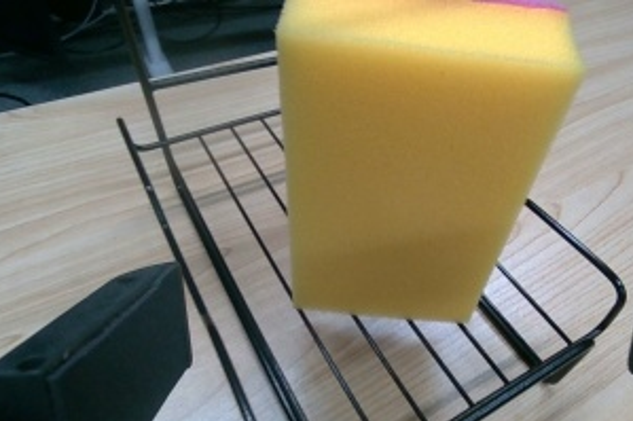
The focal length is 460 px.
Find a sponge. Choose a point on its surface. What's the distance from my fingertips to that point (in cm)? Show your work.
Where the fingertips would meet: at (401, 284), depth ~ 11.4 cm
Sponge: at (422, 159), depth ~ 11.9 cm
Forward = object depth - fingertip depth = 11.9 - 11.4 = 0.5 cm
Right of the fingertips ~ 0.6 cm
Down from the fingertips ~ -3.2 cm
Straight-line distance = sqrt(forward**2 + right**2 + down**2) = sqrt(0.5**2 + 0.6**2 + (-3.2)**2) = 3.3 cm
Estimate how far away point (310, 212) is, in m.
0.14
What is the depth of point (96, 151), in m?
0.28
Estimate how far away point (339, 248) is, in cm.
14.7
